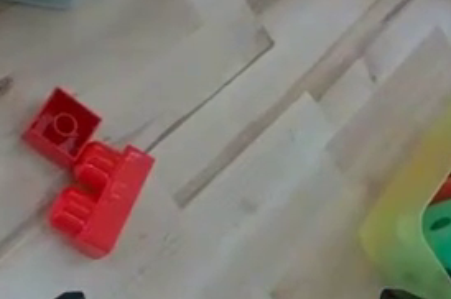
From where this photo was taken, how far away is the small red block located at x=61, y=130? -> 0.309 m
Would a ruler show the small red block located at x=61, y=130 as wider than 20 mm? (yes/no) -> Yes
